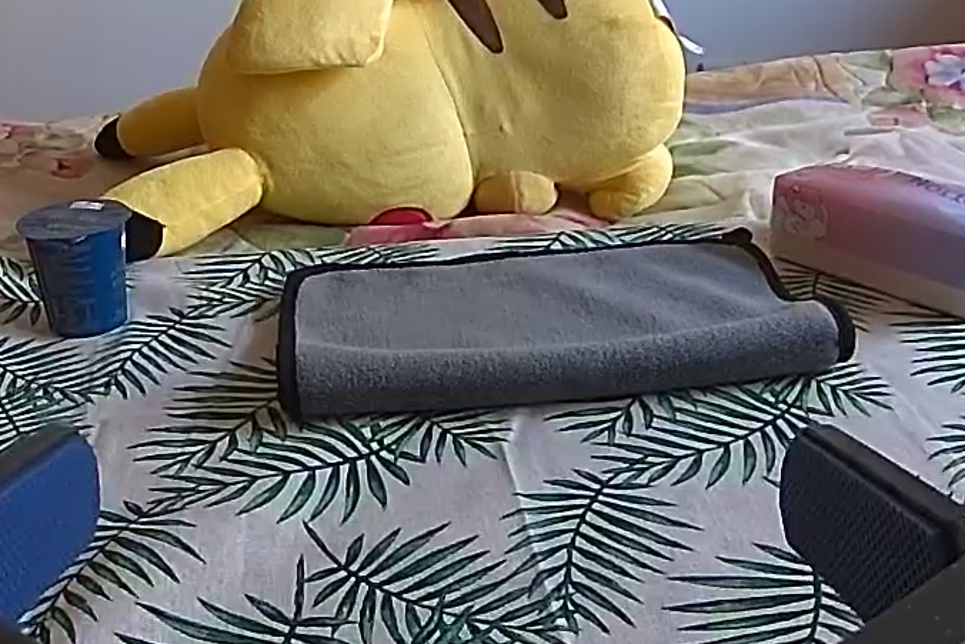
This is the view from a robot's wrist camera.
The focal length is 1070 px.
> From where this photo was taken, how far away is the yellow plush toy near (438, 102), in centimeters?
About 77.2 centimeters from the camera.
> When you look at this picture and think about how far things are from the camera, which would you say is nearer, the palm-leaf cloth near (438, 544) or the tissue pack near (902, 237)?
That would be the palm-leaf cloth.
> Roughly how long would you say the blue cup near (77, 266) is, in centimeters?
close to 7.4 centimeters
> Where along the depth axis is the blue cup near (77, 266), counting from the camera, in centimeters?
Depth: 55.4 centimeters.
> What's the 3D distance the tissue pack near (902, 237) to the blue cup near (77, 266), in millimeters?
roughly 465 millimeters
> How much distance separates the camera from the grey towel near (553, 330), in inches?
Depth: 21.5 inches.
